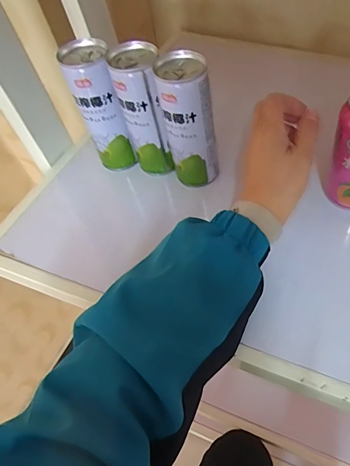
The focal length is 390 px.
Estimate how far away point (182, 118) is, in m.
0.392
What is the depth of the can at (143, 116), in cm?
43.0
